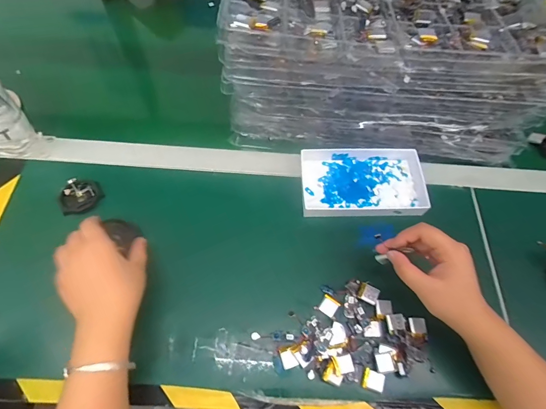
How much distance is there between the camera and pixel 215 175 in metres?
0.499

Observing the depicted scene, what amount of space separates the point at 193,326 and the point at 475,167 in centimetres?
50.2

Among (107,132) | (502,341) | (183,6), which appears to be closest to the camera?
(502,341)

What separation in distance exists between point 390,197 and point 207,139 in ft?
2.074

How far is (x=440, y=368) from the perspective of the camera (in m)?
0.383

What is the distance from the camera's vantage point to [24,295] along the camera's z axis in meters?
0.428

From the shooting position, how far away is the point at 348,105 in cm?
48.6

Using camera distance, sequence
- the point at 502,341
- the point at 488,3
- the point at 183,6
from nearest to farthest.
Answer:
1. the point at 502,341
2. the point at 488,3
3. the point at 183,6

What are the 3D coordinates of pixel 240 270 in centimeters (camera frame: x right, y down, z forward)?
(-5.0, 10.0, 51.0)

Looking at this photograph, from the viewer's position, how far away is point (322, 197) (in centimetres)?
48.3

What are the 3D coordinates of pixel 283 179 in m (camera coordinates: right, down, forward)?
(0.015, -0.037, 0.478)

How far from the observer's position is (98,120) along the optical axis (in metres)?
0.901

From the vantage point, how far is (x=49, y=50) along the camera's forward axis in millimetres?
785

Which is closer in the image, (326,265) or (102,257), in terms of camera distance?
(102,257)

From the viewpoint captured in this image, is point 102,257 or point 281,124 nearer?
point 102,257

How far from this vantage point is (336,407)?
1.188 feet

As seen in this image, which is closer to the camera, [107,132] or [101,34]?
[101,34]

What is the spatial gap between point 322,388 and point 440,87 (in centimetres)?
39.9

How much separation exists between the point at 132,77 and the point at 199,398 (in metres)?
0.804

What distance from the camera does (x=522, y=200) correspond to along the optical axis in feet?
1.740

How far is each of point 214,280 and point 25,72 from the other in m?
0.688

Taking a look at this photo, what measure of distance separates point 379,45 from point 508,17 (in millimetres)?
219

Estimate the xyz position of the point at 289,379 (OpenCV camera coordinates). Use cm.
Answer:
(1.9, 19.5, 37.2)
